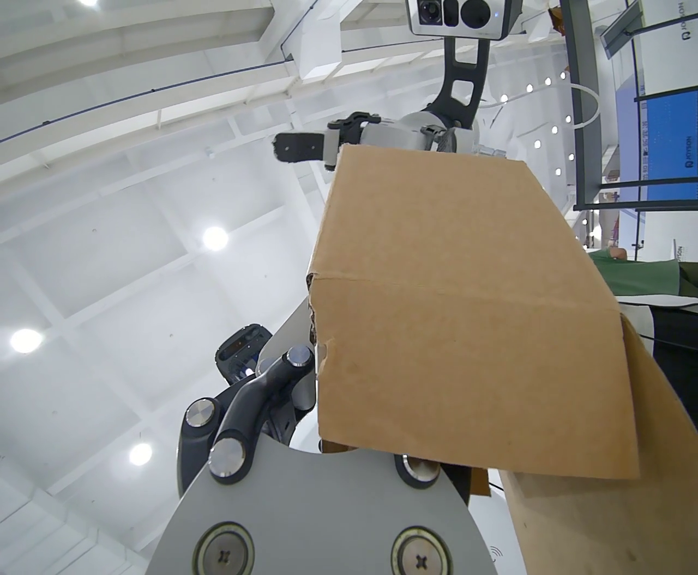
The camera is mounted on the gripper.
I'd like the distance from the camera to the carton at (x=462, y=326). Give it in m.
Roughly 0.059 meters.
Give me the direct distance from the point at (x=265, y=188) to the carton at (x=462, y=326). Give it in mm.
Roughly 3436 millimeters.
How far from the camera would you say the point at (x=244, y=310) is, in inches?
Roughly 129.3 inches.
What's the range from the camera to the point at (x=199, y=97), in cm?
Roughly 241.2 centimeters.
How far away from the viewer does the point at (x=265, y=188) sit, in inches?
Roughly 124.2 inches.
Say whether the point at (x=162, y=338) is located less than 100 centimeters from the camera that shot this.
No.
